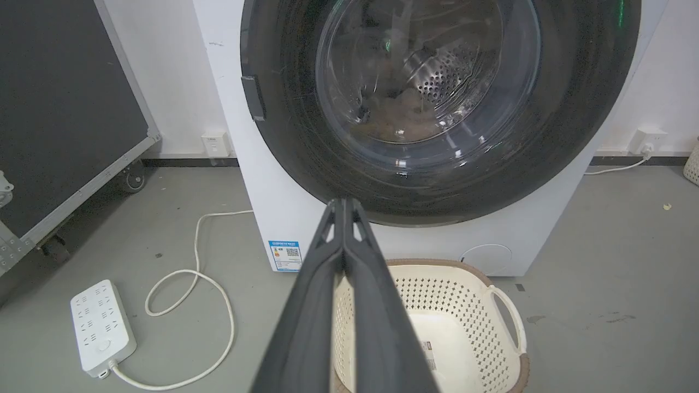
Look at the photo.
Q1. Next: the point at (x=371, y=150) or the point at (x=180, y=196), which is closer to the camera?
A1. point at (x=371, y=150)

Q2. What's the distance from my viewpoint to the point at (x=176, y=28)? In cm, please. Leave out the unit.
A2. 85.1

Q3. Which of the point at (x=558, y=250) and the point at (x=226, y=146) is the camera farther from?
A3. point at (x=226, y=146)

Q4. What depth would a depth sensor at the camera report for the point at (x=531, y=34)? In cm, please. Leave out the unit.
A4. 33.4

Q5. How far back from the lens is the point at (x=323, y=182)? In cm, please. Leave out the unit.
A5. 45.3

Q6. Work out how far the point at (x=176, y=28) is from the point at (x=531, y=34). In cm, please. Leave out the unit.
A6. 101.0

